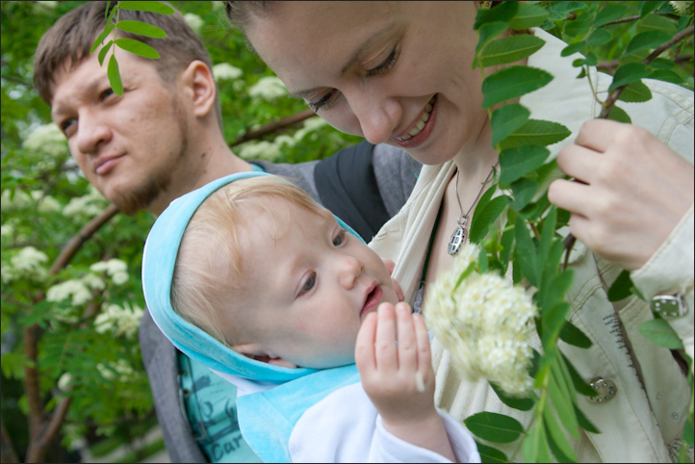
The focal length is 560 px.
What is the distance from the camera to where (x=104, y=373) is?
4.00 metres

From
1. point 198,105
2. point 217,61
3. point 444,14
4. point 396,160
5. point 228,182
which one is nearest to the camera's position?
point 444,14

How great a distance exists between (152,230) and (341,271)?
1.94 feet

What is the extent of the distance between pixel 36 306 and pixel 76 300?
0.25 meters

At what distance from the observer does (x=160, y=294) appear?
1.48m

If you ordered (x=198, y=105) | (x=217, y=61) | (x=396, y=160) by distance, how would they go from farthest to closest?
(x=217, y=61) → (x=198, y=105) → (x=396, y=160)

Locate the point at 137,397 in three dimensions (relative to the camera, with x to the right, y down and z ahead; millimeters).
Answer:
(-1770, 1389, 4672)

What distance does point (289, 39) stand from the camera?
1213mm

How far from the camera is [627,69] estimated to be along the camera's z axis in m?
0.97

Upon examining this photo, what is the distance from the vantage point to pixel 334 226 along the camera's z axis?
5.23ft

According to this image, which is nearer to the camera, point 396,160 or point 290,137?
point 396,160

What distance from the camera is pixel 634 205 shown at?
0.87 m

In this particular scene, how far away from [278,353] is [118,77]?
844 mm

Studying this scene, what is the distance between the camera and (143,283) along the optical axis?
5.16 feet

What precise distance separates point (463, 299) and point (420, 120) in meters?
0.63

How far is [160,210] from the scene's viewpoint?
3045 mm

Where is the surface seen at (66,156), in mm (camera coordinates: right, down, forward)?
(-2223, -599, 4398)

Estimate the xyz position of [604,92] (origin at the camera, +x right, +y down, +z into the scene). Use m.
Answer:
(0.60, -0.33, 1.30)

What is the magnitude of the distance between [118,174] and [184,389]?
3.71ft

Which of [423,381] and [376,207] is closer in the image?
[423,381]

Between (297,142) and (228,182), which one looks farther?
(297,142)

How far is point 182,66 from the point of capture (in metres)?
2.96

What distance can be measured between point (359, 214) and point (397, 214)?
221mm
